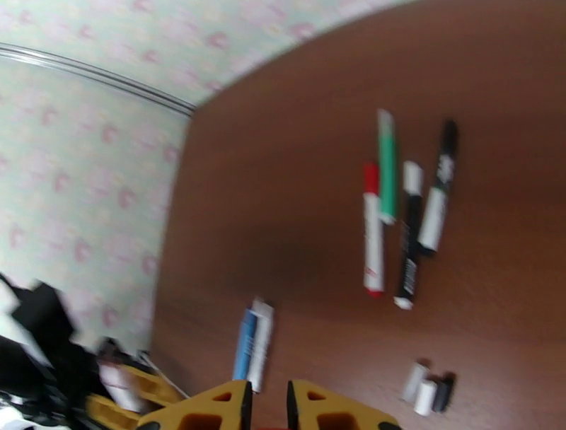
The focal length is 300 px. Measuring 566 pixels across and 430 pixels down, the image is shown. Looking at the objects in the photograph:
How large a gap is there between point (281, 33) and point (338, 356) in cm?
58.7

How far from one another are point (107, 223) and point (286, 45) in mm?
610

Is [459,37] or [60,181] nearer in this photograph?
[459,37]

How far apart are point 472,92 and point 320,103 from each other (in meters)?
0.232

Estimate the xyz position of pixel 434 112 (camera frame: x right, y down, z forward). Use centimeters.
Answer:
(18.0, -14.1, 27.8)

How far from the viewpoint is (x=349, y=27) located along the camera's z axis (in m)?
0.393

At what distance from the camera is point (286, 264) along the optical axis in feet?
1.321

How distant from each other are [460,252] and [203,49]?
25.59 inches

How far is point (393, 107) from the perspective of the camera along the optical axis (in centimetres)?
31.8

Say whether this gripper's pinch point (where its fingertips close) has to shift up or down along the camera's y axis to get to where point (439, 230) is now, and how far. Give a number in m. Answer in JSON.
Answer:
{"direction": "up", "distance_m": 0.056}

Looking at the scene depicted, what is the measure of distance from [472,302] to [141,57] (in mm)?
810

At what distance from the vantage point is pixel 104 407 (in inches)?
6.00

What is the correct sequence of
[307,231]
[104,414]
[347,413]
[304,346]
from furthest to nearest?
[307,231] → [304,346] → [104,414] → [347,413]

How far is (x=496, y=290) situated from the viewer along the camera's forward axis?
0.680ft

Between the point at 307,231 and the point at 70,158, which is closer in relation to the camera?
the point at 307,231

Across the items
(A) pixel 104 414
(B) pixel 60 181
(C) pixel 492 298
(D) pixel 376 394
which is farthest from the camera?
(B) pixel 60 181

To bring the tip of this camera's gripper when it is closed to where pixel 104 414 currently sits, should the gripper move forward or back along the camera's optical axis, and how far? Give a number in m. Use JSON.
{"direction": "forward", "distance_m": 0.058}

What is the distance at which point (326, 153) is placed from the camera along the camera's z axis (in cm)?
38.6

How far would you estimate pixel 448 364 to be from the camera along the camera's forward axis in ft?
0.736

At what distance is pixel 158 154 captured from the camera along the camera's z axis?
780mm

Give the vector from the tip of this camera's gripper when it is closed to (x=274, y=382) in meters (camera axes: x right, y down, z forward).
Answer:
(-0.004, 0.149, 0.285)

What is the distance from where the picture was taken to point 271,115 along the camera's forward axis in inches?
19.45

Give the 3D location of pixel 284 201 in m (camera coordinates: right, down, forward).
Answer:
(0.013, -0.051, 0.427)

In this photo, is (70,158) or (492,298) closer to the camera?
(492,298)

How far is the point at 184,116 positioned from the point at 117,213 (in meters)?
0.360

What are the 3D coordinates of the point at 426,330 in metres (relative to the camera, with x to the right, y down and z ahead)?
(0.146, 0.090, 0.251)

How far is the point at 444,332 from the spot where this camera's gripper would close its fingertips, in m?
0.219
